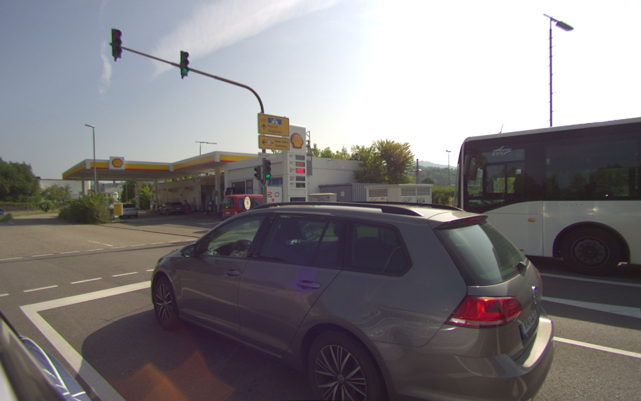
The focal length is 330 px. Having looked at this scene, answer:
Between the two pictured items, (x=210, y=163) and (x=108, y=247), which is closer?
(x=108, y=247)

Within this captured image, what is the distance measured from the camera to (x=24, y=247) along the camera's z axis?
11481 mm

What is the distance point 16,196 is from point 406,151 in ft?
312

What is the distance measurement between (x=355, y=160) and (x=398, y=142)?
3.75m

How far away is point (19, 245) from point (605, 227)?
17594 mm

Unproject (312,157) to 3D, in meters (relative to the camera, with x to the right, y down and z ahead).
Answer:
(-0.19, -2.79, 22.98)

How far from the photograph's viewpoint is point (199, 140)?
5112 centimetres

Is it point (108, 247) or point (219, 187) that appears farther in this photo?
point (219, 187)

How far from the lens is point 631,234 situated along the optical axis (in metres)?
6.10

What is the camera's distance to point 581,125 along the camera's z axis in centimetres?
660

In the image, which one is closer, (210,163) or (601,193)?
(601,193)

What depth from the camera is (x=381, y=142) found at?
24.6 m

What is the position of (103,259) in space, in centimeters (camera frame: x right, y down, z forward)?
(-560, 155, 882)

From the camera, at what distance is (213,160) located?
27521 mm

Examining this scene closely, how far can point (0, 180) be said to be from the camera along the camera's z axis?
73.2 m

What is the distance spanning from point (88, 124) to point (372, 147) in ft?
80.6

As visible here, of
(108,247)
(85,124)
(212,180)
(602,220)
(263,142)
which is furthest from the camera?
(212,180)

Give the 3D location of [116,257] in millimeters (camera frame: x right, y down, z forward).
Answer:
(-5436, 1538, 9079)

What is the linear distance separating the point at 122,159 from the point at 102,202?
4.92 metres

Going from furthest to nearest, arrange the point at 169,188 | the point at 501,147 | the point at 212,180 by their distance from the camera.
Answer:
the point at 169,188 → the point at 212,180 → the point at 501,147

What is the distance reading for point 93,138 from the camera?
29338mm

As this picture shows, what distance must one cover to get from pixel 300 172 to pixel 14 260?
1151cm

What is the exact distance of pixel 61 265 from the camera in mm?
7899
